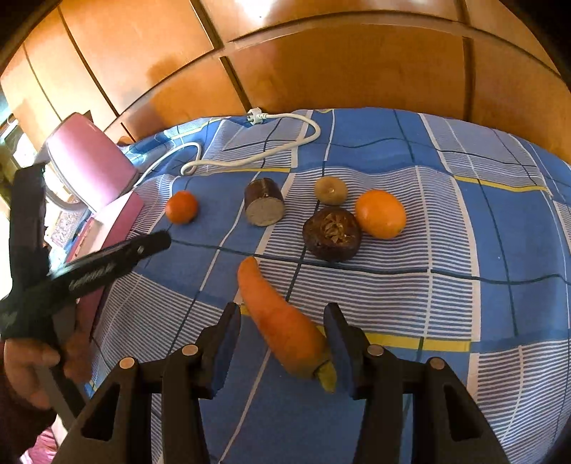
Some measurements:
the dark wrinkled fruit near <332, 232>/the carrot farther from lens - The dark wrinkled fruit.
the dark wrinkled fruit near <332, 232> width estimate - 3.9 cm.
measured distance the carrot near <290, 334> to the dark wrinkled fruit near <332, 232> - 7.1 cm.
